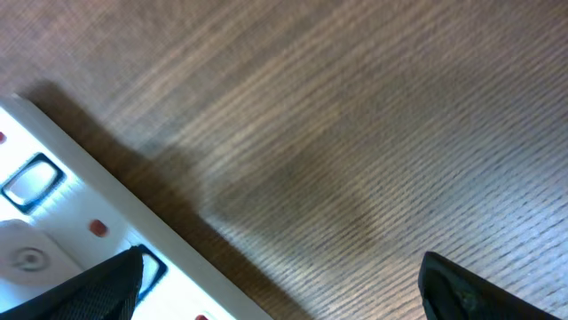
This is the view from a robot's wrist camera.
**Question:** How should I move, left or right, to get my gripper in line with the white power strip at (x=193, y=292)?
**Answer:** Left.

